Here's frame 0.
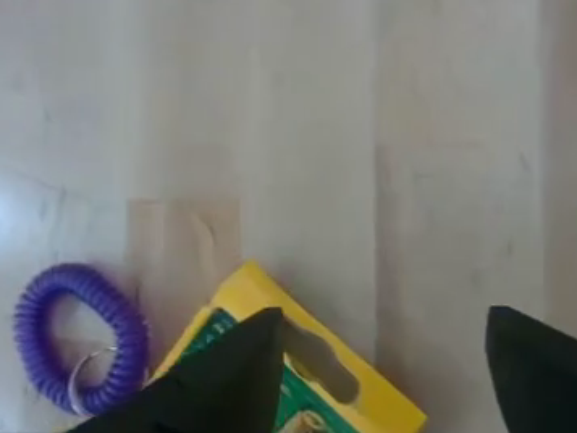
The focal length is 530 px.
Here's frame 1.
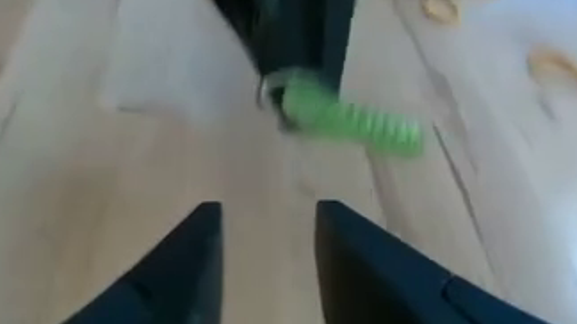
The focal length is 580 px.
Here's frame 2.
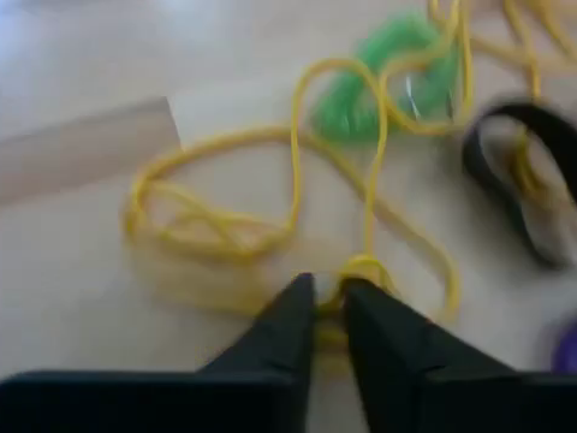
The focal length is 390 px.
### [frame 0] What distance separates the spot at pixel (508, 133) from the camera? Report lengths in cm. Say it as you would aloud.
Fourteen centimetres.

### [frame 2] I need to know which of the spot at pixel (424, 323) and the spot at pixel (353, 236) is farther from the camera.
The spot at pixel (353, 236).

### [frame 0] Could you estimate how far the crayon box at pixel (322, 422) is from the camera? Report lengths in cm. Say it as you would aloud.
Fourteen centimetres.

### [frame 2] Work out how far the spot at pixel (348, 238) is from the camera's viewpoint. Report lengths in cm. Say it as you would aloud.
Ten centimetres.

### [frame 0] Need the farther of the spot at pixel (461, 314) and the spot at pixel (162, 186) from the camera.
The spot at pixel (162, 186).

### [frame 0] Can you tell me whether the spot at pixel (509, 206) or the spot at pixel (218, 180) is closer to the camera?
The spot at pixel (509, 206).

